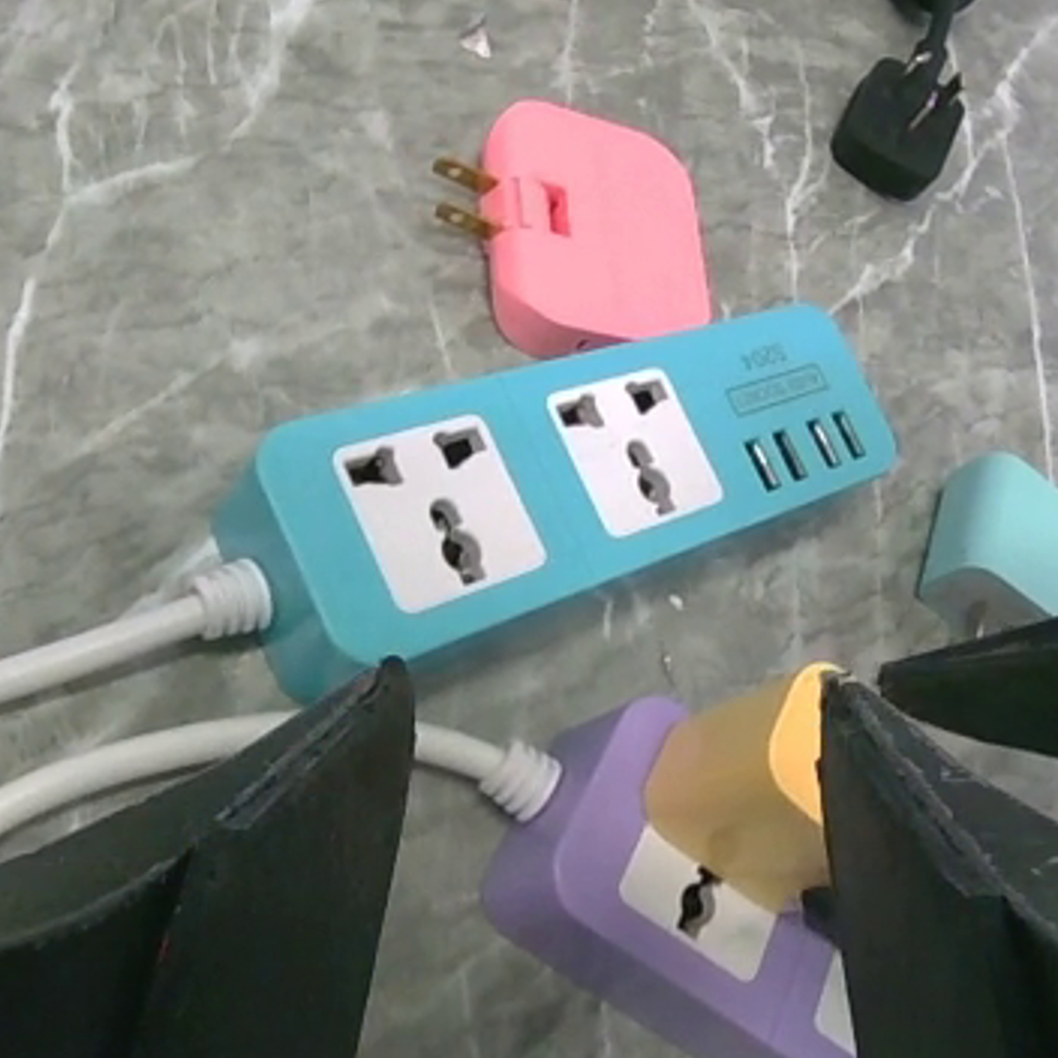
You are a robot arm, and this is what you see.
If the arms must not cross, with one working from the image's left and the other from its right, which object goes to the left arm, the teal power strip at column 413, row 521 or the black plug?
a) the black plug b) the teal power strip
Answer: b
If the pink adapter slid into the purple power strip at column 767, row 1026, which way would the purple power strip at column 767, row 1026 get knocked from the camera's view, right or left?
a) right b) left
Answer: a
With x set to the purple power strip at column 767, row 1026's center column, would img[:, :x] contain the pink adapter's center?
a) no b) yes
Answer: b
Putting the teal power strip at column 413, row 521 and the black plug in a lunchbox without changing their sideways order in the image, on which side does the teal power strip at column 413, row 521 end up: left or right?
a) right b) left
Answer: b
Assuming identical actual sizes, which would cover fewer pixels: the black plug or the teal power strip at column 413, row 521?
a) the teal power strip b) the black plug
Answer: b
